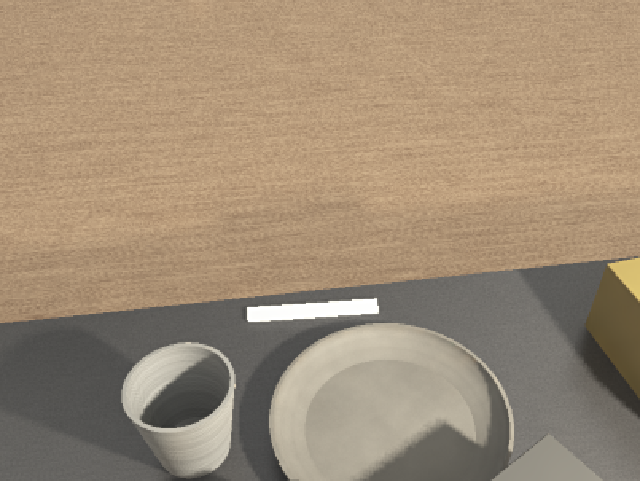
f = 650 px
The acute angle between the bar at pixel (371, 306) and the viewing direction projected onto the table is 87°.
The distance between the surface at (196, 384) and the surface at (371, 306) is 0.183 m.
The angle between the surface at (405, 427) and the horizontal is 0°.
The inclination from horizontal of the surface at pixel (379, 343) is 31°.
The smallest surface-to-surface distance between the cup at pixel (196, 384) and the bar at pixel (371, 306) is 0.103 m.
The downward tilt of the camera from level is 40°.
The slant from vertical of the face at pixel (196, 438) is 9°.
